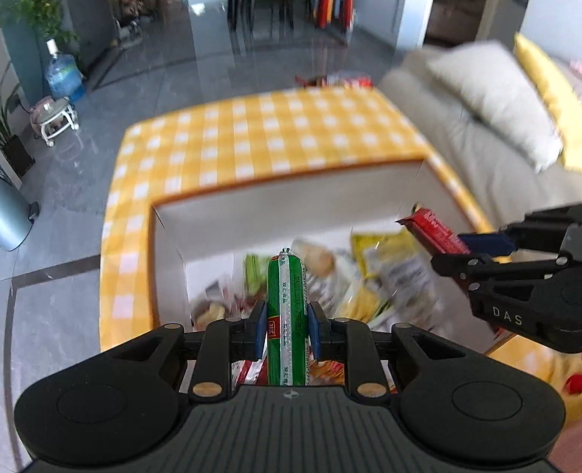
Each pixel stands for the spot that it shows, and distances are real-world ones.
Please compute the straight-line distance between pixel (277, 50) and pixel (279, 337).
2.157 m

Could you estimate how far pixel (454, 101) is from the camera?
0.588 m

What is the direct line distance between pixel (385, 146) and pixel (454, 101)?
0.366 m

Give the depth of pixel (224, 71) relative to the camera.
1.507 m

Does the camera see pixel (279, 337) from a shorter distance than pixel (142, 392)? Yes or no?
no

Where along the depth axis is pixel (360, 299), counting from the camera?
0.226 m

